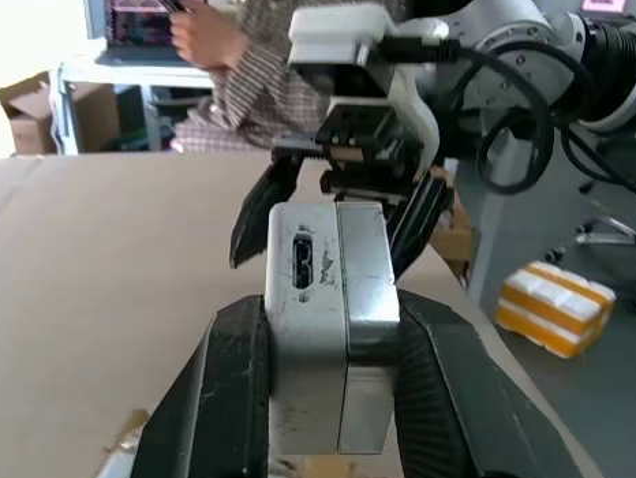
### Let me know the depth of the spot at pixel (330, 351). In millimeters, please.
about 83 millimetres

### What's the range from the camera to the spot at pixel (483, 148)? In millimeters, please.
about 317 millimetres

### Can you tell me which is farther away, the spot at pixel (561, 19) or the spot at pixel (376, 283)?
the spot at pixel (561, 19)

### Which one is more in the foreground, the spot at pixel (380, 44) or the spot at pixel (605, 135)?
the spot at pixel (380, 44)

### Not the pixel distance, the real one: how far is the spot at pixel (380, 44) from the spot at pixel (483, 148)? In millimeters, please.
about 112 millimetres

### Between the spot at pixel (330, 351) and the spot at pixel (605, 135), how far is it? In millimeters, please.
about 324 millimetres

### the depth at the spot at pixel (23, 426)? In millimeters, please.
about 251 millimetres

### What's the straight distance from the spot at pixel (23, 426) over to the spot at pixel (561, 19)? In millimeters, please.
about 358 millimetres

